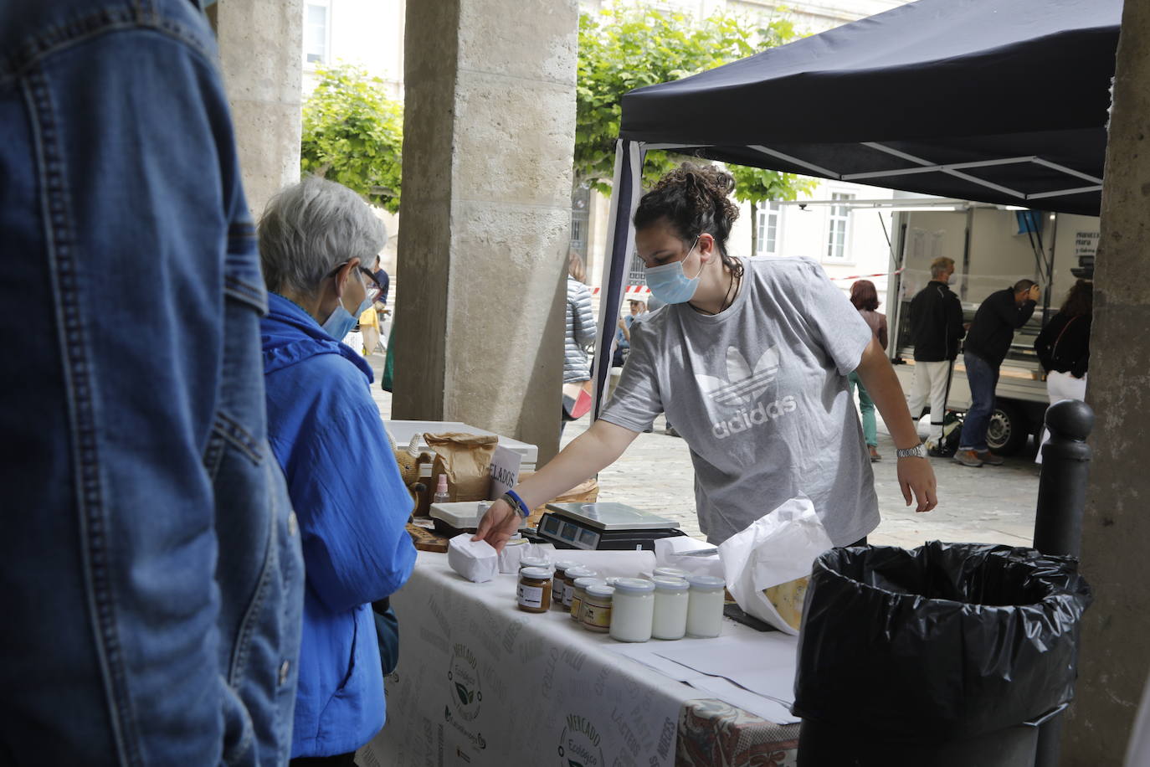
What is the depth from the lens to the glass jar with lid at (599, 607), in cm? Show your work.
Edge pixels: (600, 582), (593, 631)
Actual size parallel to the image plane ≈ 10.3 cm
Size in the image = √((600 - 593)² + (631 - 582)²) = 49 px
Focal length ≈ 1110 px
Depth = focal length × actual size / size in the image = 1110 × 10.3 / 49 = 233.3 cm
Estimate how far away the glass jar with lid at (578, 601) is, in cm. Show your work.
Edge pixels: (597, 577), (571, 618)
Actual size parallel to the image plane ≈ 10.4 cm
Size in the image = √((597 - 571)² + (618 - 577)²) = 49 px
Depth = focal length × actual size / size in the image = 1110 × 10.4 / 49 = 235.6 cm
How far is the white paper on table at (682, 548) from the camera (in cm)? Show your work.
Edge pixels: (655, 555), (717, 546)
Actual size parallel to the image plane ≈ 15.2 cm
Size in the image = √((717 - 655)² + (555 - 546)²) = 63 px
Depth = focal length × actual size / size in the image = 1110 × 15.2 / 63 = 267.8 cm
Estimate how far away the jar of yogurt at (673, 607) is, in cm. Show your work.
Edge pixels: (670, 575), (669, 640)
Actual size parallel to the image plane ≈ 13.6 cm
Size in the image = √((670 - 669)² + (640 - 575)²) = 65 px
Depth = focal length × actual size / size in the image = 1110 × 13.6 / 65 = 232.2 cm
